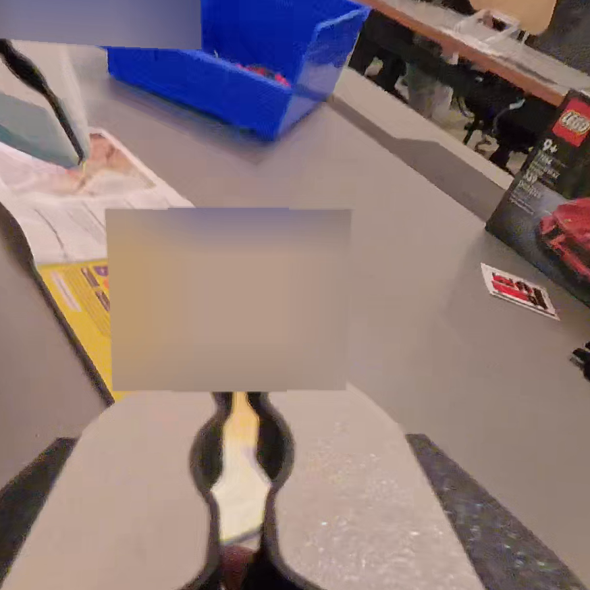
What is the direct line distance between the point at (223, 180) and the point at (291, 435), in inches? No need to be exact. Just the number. 16
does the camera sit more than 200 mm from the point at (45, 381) yes
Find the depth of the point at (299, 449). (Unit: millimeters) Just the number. 89
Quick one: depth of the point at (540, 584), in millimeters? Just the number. 67
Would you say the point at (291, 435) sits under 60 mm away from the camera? no
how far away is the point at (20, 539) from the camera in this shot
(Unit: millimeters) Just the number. 68
